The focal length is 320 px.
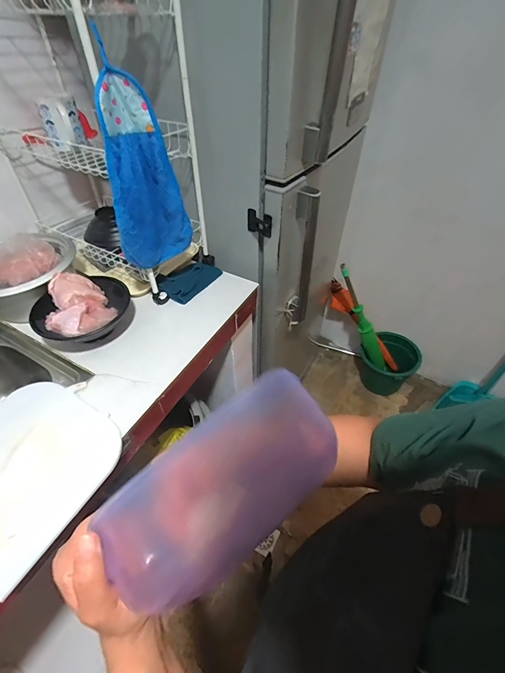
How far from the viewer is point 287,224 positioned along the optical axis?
0.77m

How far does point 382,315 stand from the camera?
1.43 m

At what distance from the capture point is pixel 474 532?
0.18 meters

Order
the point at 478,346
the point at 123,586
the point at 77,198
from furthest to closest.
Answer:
the point at 478,346 > the point at 77,198 > the point at 123,586

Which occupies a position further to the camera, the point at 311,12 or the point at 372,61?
the point at 372,61

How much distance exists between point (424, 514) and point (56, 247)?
0.86 meters

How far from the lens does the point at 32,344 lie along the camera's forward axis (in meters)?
0.68

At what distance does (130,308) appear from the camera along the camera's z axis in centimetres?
74.3

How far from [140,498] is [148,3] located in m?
0.77

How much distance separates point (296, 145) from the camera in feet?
2.08

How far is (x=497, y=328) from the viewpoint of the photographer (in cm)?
124.3

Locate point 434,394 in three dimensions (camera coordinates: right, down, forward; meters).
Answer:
(0.886, 0.282, 1.539)

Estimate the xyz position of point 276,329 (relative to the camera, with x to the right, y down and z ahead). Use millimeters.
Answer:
(75, -21, 1001)

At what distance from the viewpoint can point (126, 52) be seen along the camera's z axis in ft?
2.11

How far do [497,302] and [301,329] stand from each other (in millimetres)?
861

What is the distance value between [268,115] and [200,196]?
0.23 m

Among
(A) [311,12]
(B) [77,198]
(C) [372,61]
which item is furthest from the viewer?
(B) [77,198]

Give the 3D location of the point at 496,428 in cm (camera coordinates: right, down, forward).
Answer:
(18.1, 6.8, 23.5)

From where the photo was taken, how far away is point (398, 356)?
1538 millimetres

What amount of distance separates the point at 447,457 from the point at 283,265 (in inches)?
27.37

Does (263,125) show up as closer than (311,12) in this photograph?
No

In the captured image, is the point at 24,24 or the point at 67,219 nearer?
the point at 24,24

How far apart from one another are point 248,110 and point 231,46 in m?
0.09
